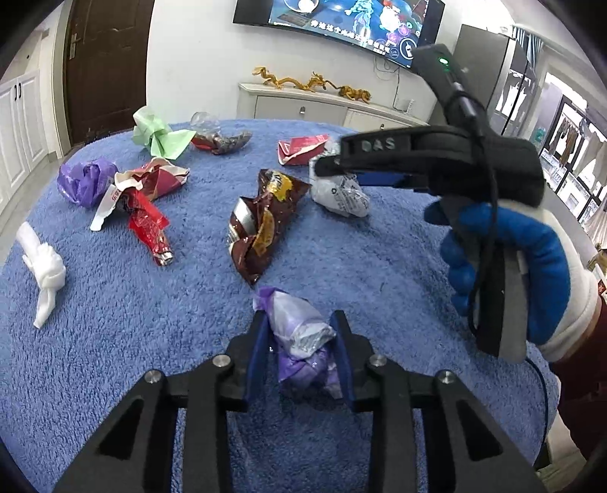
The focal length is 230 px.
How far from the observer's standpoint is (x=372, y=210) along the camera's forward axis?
0.233 m

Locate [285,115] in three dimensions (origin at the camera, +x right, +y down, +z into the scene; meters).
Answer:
(-0.082, -0.798, 1.152)

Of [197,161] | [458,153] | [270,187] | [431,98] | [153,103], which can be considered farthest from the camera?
[431,98]

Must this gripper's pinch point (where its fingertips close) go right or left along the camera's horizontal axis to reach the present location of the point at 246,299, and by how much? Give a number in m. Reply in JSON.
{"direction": "left", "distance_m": 0.033}

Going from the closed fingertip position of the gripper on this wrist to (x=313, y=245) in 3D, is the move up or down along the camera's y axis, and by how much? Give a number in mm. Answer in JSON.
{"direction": "up", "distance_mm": 42}

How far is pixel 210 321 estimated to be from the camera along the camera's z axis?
0.125 m

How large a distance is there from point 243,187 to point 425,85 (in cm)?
232.3

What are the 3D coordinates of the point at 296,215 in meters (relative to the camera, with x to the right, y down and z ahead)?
(-0.004, -0.035, 0.201)

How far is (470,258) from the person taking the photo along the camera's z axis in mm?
117

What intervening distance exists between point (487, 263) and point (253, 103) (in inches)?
50.52

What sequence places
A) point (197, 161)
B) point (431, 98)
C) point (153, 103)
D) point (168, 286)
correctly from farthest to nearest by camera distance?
point (431, 98) > point (153, 103) > point (197, 161) > point (168, 286)

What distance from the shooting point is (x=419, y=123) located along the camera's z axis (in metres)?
1.581

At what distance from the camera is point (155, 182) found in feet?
0.564

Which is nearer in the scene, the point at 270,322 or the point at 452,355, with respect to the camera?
the point at 270,322

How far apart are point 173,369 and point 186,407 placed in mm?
45

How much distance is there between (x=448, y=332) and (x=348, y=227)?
126 millimetres

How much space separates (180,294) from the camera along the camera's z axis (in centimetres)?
13.2

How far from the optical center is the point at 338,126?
1.366 feet

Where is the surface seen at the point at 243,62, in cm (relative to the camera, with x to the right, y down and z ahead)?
(-34.1, -116.6, 101.6)

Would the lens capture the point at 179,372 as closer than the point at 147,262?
Yes

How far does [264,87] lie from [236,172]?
1.217 m

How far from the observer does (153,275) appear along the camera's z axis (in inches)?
5.34

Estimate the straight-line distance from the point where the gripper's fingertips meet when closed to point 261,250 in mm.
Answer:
50

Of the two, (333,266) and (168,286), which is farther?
(333,266)

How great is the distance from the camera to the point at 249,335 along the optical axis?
0.313 feet

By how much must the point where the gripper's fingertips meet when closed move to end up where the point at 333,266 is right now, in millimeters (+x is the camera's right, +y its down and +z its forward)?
(25, -27, 41)

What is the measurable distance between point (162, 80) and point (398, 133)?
1.535 m
